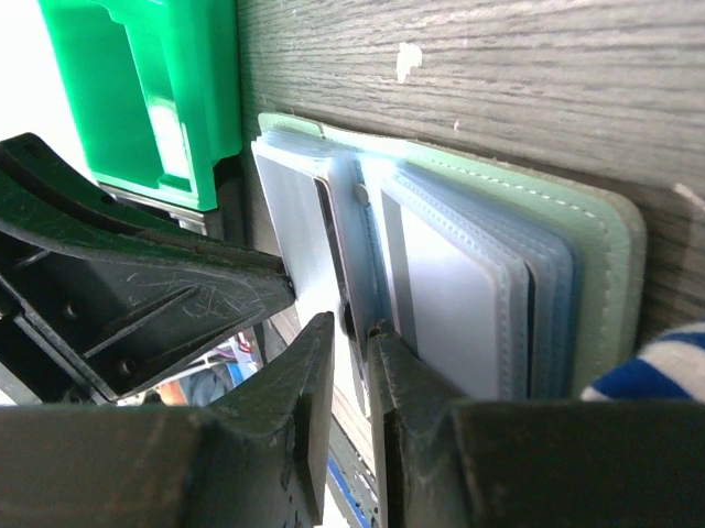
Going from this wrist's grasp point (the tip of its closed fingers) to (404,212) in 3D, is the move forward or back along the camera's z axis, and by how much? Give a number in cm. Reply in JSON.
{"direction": "back", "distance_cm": 4.9}

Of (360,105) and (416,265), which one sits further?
(360,105)

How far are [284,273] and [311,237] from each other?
1.63 inches

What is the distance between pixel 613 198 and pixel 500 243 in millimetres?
17

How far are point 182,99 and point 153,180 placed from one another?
71 mm

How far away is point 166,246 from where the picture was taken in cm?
17.7

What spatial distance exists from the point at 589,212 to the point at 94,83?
293 mm

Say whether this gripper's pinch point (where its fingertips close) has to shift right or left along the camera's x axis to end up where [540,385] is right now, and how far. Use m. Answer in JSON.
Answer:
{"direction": "right", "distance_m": 0.033}

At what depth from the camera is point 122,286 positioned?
0.175 meters

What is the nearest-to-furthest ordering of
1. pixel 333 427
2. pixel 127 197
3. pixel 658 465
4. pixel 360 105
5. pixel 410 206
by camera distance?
pixel 658 465, pixel 410 206, pixel 360 105, pixel 127 197, pixel 333 427

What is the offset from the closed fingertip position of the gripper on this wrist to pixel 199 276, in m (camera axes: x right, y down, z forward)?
(-0.055, -0.015, 0.025)

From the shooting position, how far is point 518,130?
2.98 inches

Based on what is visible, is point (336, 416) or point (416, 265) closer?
point (416, 265)

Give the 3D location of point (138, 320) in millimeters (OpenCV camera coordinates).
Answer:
(-79, 21, 177)

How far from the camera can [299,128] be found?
16.8 cm

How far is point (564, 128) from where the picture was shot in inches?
2.65

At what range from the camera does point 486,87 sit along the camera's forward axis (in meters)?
0.079

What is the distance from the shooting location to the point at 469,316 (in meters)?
0.085

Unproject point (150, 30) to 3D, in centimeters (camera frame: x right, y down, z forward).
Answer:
(-7.0, -8.1, 16.6)

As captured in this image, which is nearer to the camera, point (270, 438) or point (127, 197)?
point (270, 438)

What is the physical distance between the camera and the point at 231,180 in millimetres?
280

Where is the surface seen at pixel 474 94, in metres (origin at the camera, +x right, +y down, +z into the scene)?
(0.021, -0.030, 0.083)

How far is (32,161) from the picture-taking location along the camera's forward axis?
17.8cm

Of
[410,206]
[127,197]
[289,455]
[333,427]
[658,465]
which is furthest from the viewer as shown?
[333,427]

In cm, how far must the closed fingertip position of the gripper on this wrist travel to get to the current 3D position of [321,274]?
1.9

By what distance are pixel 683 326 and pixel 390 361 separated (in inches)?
2.23

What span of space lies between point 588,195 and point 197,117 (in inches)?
6.95
